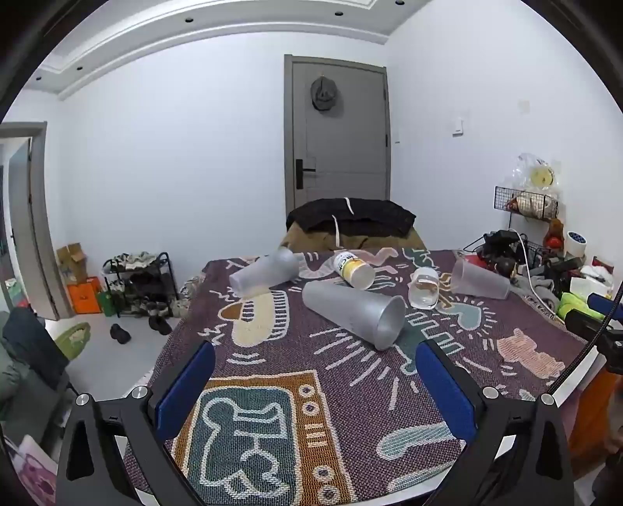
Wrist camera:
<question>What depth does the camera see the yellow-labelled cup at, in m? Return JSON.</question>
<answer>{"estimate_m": 0.526}</answer>
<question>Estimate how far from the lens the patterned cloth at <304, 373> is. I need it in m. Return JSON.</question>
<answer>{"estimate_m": 0.306}</answer>
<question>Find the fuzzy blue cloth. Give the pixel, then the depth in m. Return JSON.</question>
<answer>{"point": null, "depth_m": null}</answer>
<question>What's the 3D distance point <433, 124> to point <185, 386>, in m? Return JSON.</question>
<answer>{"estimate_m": 1.683}</answer>
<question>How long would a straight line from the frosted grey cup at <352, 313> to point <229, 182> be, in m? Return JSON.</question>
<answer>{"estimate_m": 1.654}</answer>
